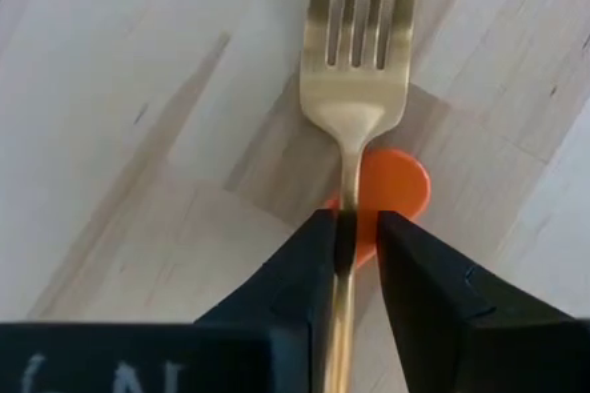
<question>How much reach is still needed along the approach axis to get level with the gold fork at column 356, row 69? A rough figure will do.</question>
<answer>1 centimeter</answer>
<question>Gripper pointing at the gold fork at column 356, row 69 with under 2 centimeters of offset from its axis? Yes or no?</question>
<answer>no</answer>
